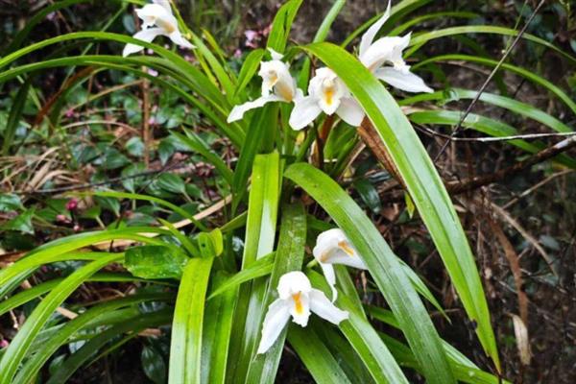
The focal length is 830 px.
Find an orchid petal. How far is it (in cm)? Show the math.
Pixel: (251, 106)
Endpoints: (228, 117), (279, 97)
Apparent span = sqrt((279 - 228)^2 + (117 - 97)^2) = 55 px
True span: about 5.7 cm
Depth = focal length * true span / apparent span = 830 * 5.7 / 55 = 86.0 cm
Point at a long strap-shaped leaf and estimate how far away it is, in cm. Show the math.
Pixel: (418, 184)
Endpoints: (337, 46), (498, 369)
Apparent span = sqrt((498 - 337)^2 + (369 - 46)^2) = 361 px
True span: about 30.0 cm
Depth = focal length * true span / apparent span = 830 * 30.0 / 361 = 69.0 cm
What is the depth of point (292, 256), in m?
0.782
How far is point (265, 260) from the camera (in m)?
0.779
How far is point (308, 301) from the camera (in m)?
0.754
